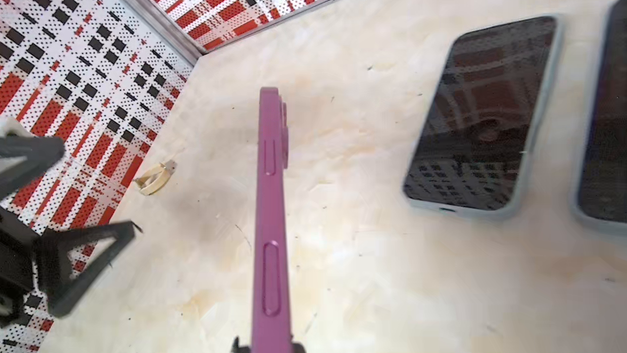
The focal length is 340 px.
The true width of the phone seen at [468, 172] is 7 centimetres.
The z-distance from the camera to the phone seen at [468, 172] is 23 centimetres.
